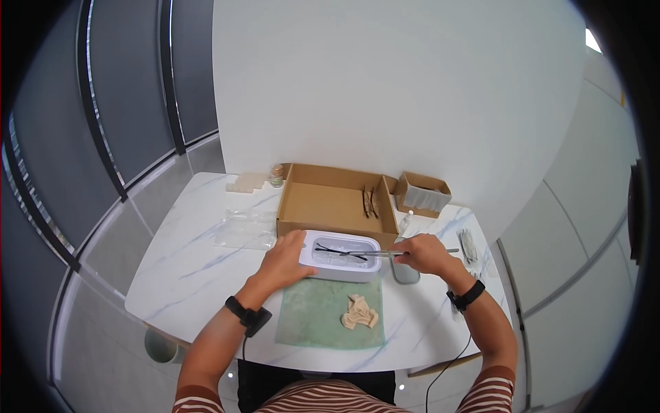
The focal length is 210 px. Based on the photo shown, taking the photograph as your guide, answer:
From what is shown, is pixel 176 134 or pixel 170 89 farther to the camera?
pixel 176 134

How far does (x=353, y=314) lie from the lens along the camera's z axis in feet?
1.45

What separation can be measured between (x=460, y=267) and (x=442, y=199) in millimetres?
376

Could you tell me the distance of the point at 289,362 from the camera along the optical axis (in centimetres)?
36.0

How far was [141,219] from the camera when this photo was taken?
142.3cm

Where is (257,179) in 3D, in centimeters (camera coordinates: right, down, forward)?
(-23.5, -11.4, 74.4)

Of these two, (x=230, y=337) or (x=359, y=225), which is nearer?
(x=230, y=337)

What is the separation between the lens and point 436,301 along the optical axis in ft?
1.62

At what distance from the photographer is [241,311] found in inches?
12.89

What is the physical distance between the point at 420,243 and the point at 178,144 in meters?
2.75

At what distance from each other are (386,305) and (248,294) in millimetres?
335

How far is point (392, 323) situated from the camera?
0.44 metres

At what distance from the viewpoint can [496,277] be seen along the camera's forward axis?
1.813 ft

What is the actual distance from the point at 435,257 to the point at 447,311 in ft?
0.83

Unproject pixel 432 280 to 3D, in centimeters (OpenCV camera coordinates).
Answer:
(32.7, 20.5, 54.0)

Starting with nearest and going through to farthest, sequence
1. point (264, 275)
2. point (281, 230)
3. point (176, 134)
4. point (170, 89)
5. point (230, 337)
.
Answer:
1. point (230, 337)
2. point (264, 275)
3. point (281, 230)
4. point (170, 89)
5. point (176, 134)

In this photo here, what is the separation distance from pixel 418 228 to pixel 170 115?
2.60 metres

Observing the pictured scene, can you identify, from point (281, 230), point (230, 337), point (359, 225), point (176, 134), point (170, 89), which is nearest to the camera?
point (230, 337)

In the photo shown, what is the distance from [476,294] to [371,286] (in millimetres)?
272

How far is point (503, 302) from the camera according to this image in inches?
18.54

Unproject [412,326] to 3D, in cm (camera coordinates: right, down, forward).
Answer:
(22.7, 29.1, 44.0)

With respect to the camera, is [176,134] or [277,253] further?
[176,134]

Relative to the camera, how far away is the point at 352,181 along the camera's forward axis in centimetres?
74.1
